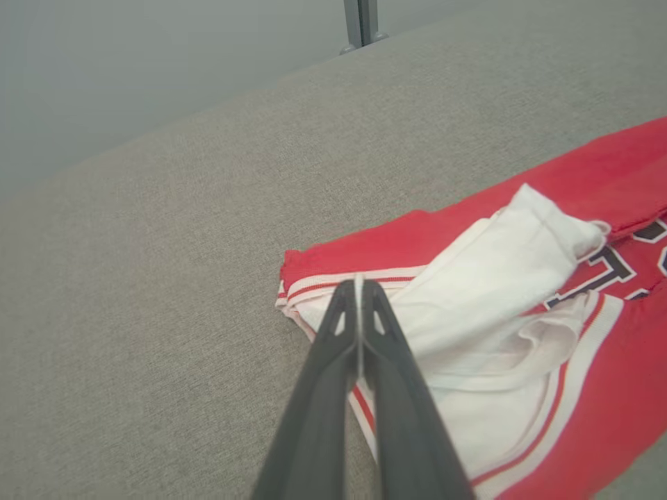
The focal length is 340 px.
- Find the real distance, not the image one, between the spot at x=170, y=286 and the spot at x=652, y=367. Report lengths in meters.
- I'd say 0.283 meters.
- For this image, determine the depth of the spot at x=247, y=428. Report lengths in meters.
- That's 0.175 meters.
- How far back from the lens is the spot at x=652, y=367? Report lengths in meters.
- Approximately 0.150 meters.
- which one is more distant the spot at x=520, y=440 or the spot at x=170, y=286
- Probably the spot at x=170, y=286.
- Work out how far the spot at x=556, y=173 is from the camera's viewpoint. Report lengths in meters.
- Approximately 0.221 meters.
- Give the depth of the spot at x=42, y=441 relative to the camera. Report lengths in meters.
- The depth is 0.193 meters.
